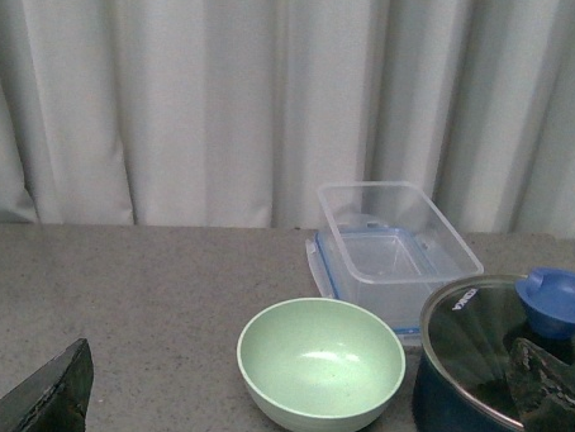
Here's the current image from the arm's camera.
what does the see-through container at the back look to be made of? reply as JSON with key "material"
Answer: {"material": "plastic"}
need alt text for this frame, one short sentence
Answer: A pale green bowl, a clear container and a lidded dark blue pot on a speckled grey-brown surface in front of a pale curtain.
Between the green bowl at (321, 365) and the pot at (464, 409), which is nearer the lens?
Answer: The pot
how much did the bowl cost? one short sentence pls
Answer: Can't tell the bowl's price from a photo.
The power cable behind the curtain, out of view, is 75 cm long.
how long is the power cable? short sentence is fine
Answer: The power cable is 75 cm long.
